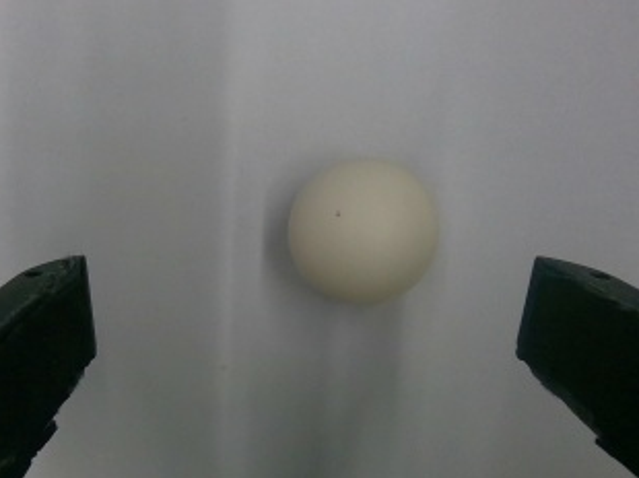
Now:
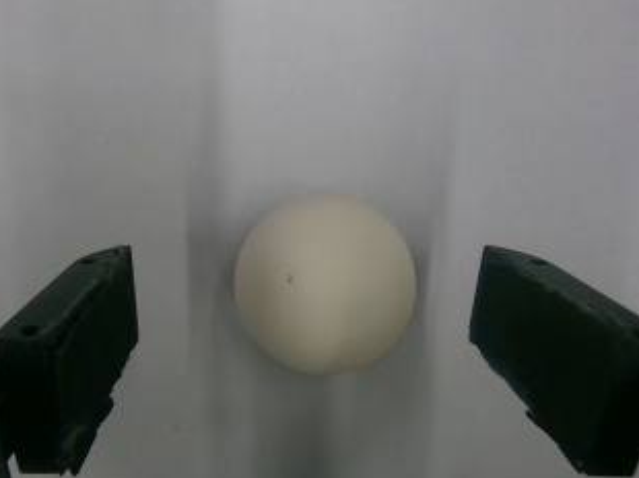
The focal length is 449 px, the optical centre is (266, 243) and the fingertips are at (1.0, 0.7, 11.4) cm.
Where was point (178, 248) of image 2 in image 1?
[222, 211]
